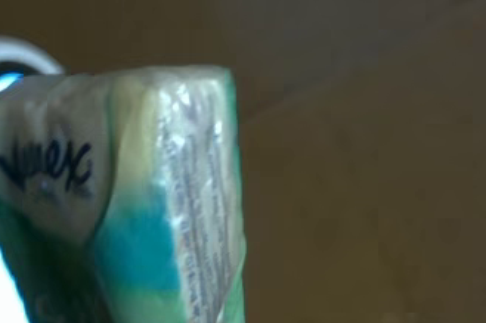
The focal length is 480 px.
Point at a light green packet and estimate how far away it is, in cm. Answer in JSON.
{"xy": [95, 155], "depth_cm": 6.9}
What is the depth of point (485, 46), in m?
0.182
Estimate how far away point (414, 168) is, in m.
0.220
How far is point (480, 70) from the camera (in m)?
0.187
